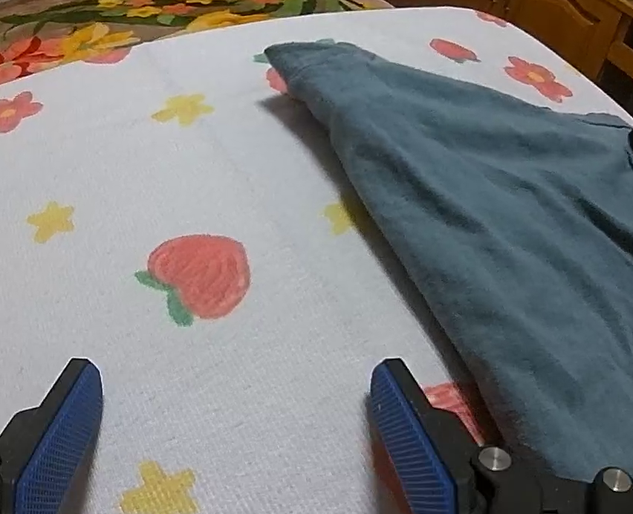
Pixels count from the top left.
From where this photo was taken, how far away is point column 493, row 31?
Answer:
0.320 m or so.
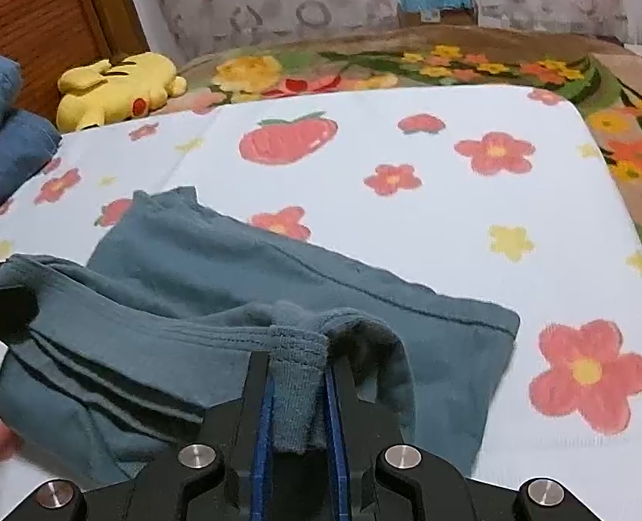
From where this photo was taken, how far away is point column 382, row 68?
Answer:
1.113 m or so.
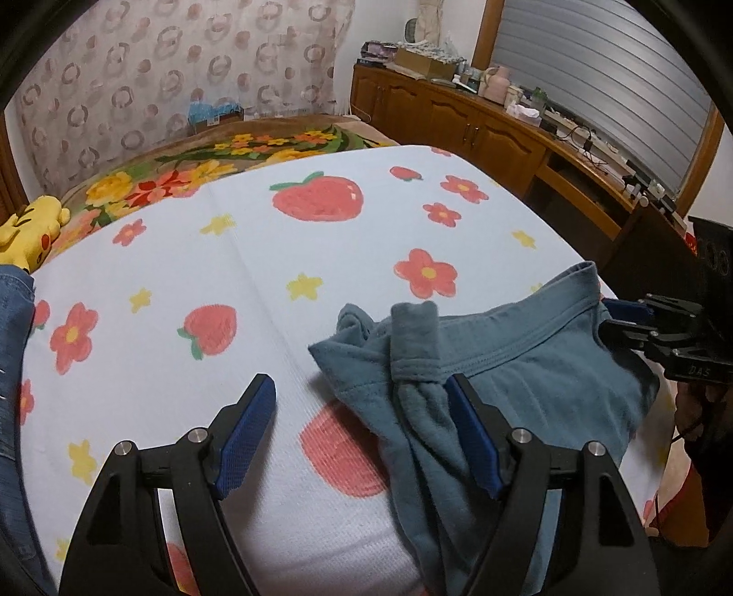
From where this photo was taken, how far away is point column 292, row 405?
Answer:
0.119 m or so.
